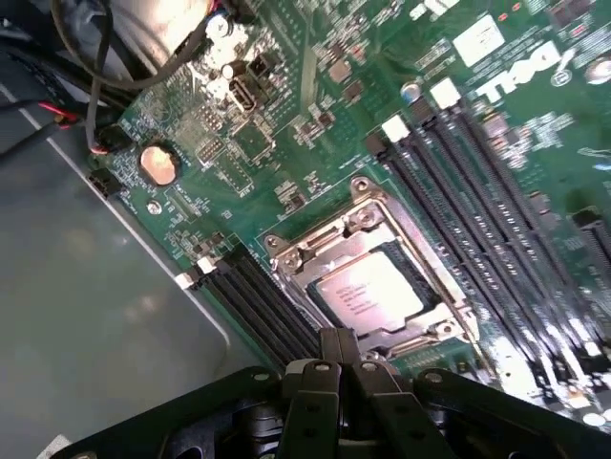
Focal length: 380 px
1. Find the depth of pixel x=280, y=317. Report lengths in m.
0.214 m
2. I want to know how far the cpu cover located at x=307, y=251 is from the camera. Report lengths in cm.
18.6 cm
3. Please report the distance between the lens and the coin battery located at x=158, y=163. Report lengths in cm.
18.7 cm
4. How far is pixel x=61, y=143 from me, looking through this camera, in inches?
7.8 in
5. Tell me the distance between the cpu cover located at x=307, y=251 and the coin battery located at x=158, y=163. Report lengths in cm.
8.6 cm
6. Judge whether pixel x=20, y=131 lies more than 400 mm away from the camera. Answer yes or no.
No
